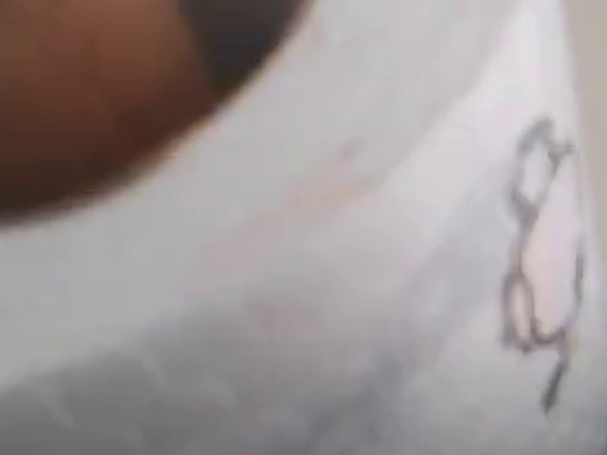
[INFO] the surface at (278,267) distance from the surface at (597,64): 0.43 meters
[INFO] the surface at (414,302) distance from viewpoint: 0.07 meters
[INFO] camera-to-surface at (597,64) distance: 0.47 meters
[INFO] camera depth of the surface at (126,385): 0.06 meters
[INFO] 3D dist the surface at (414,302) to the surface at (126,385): 0.02 meters
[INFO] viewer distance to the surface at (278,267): 0.06 meters
